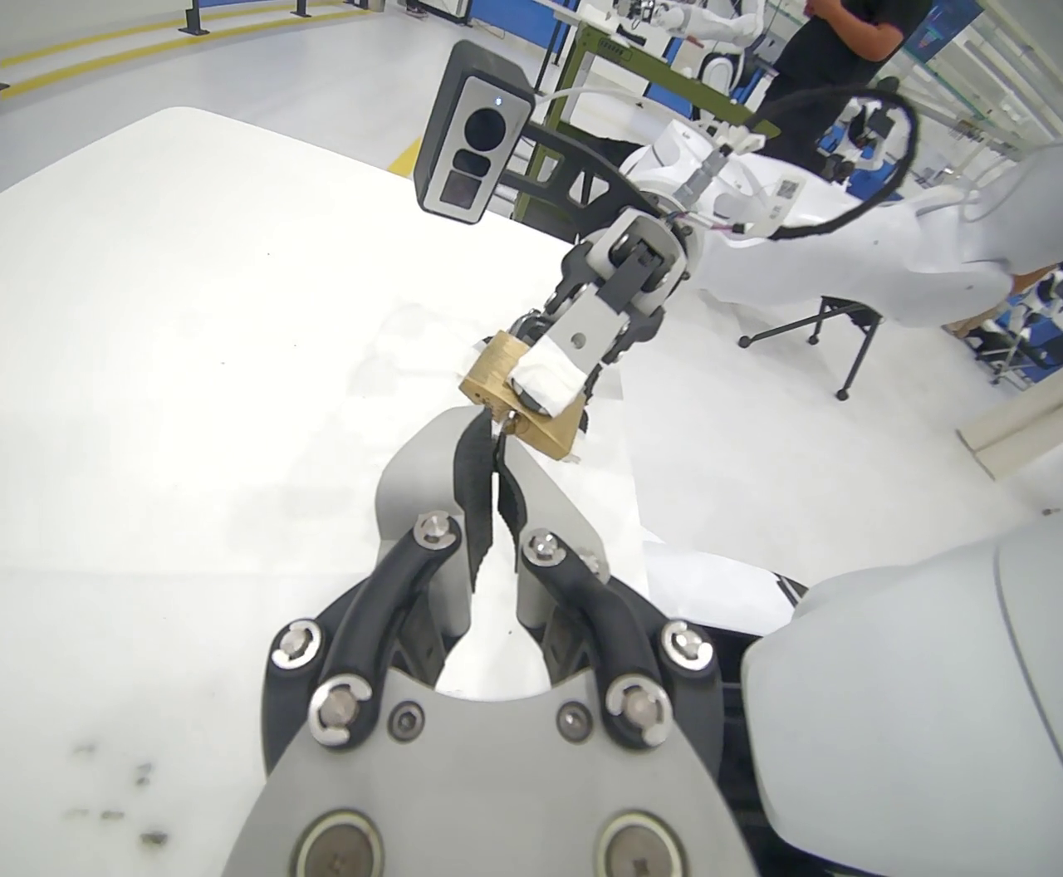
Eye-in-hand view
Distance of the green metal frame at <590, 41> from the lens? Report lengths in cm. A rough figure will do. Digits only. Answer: 119
